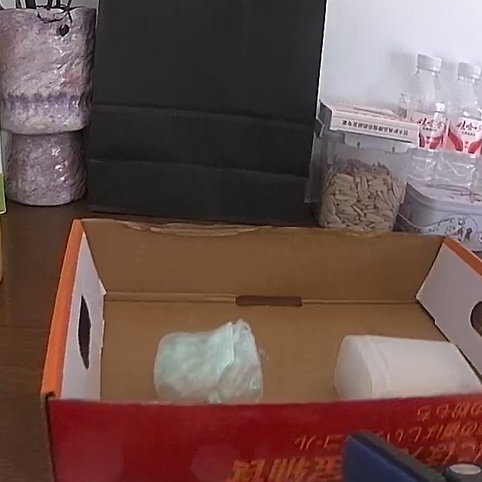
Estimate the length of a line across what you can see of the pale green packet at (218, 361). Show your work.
Physical span ≈ 6.0 cm
Edges: (154, 365), (259, 360)
Apparent span = √((259 - 154)² + (365 - 360)²) = 105 px
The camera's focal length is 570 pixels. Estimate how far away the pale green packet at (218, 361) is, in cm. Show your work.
Depth = focal length × physical span / apparent span = 570 × 6.0 / 105 = 32.6 cm
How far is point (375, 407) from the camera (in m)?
0.257
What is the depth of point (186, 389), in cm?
30.5
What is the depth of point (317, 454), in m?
0.270
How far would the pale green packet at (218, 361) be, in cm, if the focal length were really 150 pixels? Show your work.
Depth = focal length × physical span / apparent span = 150 × 6.0 / 105 = 8.6 cm
